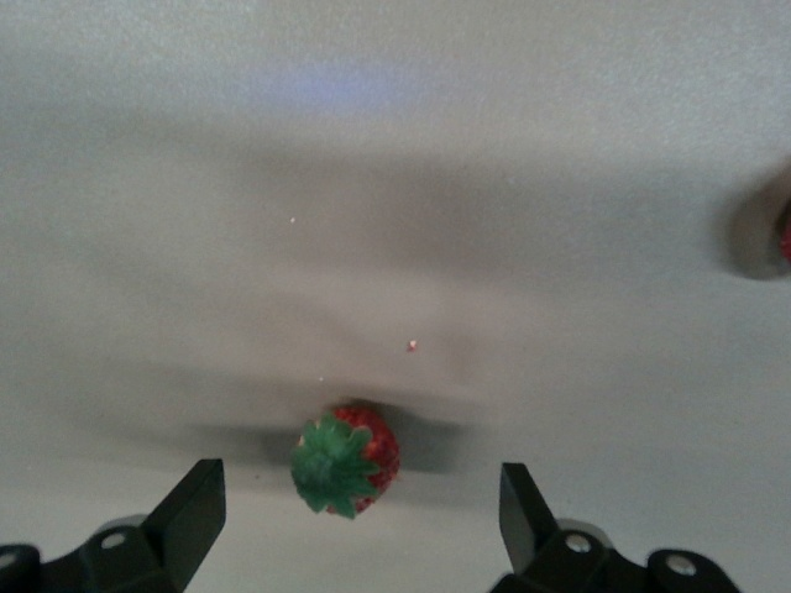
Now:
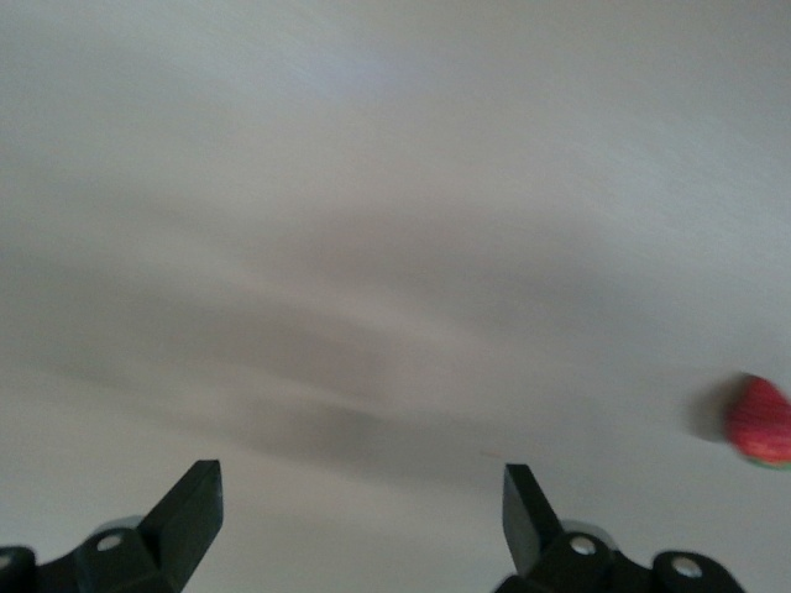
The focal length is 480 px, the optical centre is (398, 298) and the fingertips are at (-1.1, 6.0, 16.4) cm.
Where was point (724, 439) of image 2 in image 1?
[783, 272]
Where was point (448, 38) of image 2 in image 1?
out of view
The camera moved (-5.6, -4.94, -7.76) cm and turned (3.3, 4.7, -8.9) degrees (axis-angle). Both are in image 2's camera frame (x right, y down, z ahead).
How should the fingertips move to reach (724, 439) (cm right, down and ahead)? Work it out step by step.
Same point in image 1: (783, 272)
Lens distortion: small
With the camera's turn undone = (783, 272) rotated by (-3.3, -4.7, 8.9) degrees = (720, 354)
Shift in y = 354 − 439 = -85 px
Pixels from centre = 354 − 298 = 56 px
Depth = (focal length × move down − pixels from centre × move ahead) ÷ shift = (480 × (-4.94) − 56 × (-7.76)) ÷ (-85) = (-2371.2 − (-434.56)) ÷ (-85) = -1936.64 ÷ (-85) = 22.8 cm
Right of the camera ≈ 15.7 cm
Down from the camera ≈ 6.8 cm
From the fingertips = (right, down, depth) − fingertips = (15.7, 6.8, 22.8) − (-1.1, 6.0, 16.4) = (16.8, 0.8, 6.4) cm
Would closing now pinch that exact spot? no
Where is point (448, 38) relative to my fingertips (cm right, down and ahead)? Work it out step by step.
Same point in image 1: out of view, so can't triangulate
Depth by eye ≈ 17.2 cm
Right of the camera = (x − centre x) × depth ÷ focal length = (448 − 398) × 17.2 ÷ 480 = 1.8 cm
Down from the camera = (y − centre y) × depth ÷ focal length = (38 − 298) × 17.2 ÷ 480 = -9.3 cm
From the fingertips = (right, down, depth) − fingertips = (1.8, -9.3, 17.2) − (-1.1, 6.0, 16.4) = (2.9, -15.3, 0.8) cm
Would closing now pinch that exact spot? no
